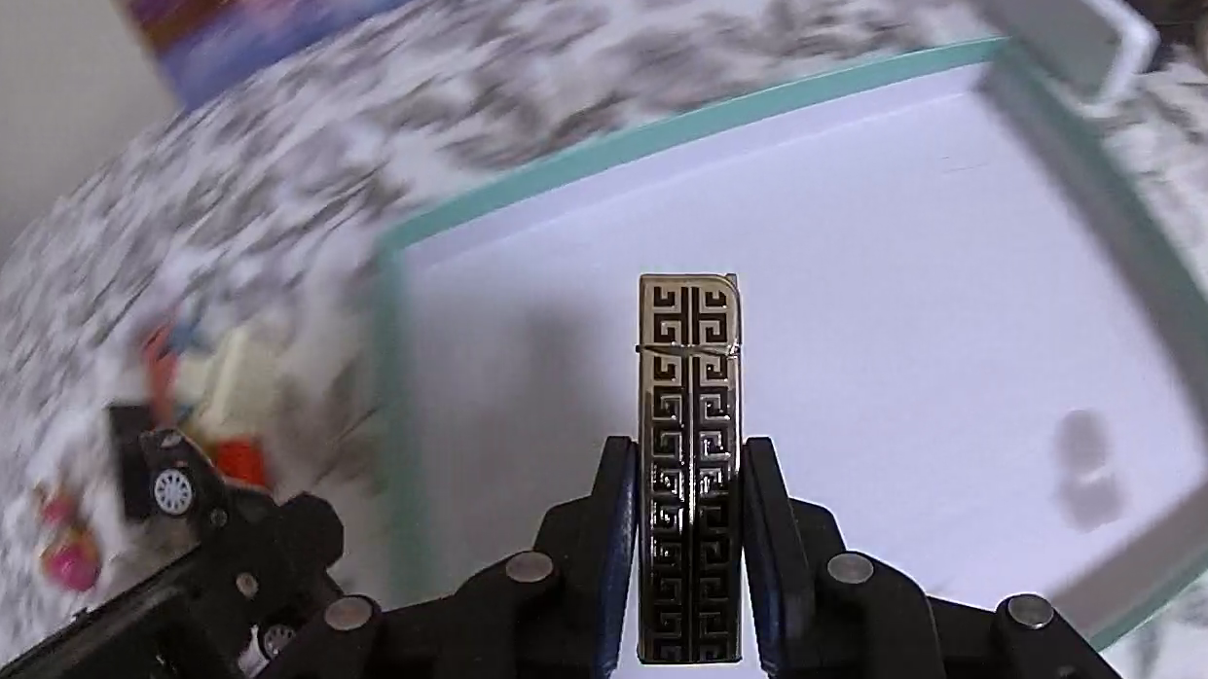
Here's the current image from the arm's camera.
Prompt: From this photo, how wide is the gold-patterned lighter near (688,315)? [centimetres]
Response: 1.8 cm

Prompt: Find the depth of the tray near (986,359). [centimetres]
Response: 19.2 cm

